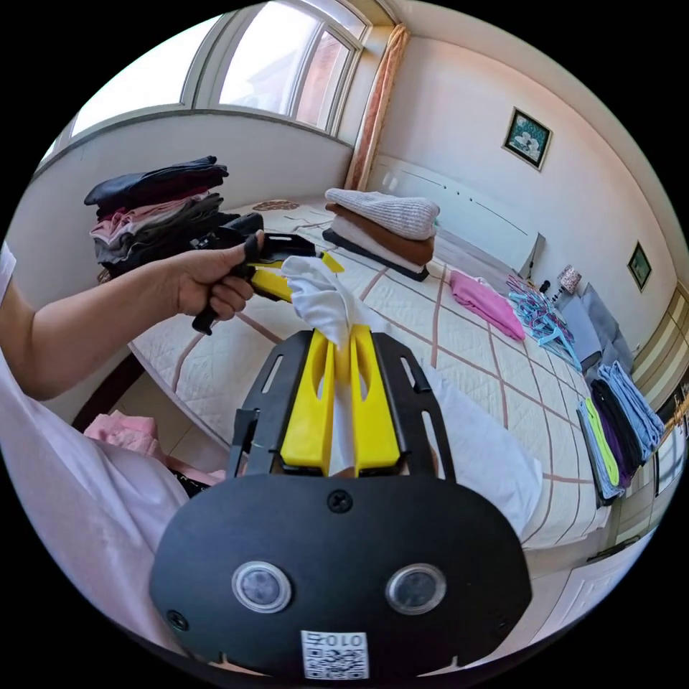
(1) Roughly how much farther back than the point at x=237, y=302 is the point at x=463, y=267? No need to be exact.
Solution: 677 millimetres.
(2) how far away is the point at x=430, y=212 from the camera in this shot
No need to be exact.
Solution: 446 millimetres.
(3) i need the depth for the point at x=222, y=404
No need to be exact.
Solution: 252 millimetres.
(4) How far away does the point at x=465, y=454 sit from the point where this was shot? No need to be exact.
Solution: 239 millimetres.
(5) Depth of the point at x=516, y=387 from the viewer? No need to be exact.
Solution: 375 millimetres.
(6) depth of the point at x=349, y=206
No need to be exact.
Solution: 499 millimetres.
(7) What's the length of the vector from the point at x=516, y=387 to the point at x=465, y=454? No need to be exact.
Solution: 284 millimetres.
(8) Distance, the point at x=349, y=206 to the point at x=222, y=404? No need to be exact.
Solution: 593 millimetres.
